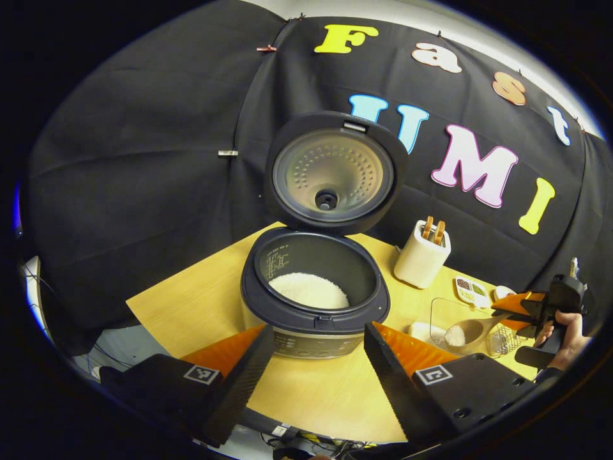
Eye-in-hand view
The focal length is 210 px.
Prompt: How far apart are the surface at (241, 186) and the surface at (385, 256) in real space, point to point in mm? Just the number.
Response: 784

Prompt: How far away from the viewer does the surface at (241, 186) sit in mm? Just the number.
Response: 995

Prompt: Range to the surface at (327, 115) in mm? Just the number.
Response: 234

Prompt: What's the 3D distance the surface at (438, 275) to the surface at (327, 115) in mm? Just the number.
Response: 688

Prompt: Range to the surface at (408, 296) in mm? Just the number.
Response: 489

Prompt: Measure how much further back the surface at (300, 205) is relative to the surface at (307, 315). I need it in mm. Just the number.
Response: 150

Prompt: How much distance separates the camera from the surface at (385, 256) in mm? Just the number.
Response: 682

Prompt: For this image, determine the depth of the surface at (438, 275). I need it in mm. Just the number.
Response: 610

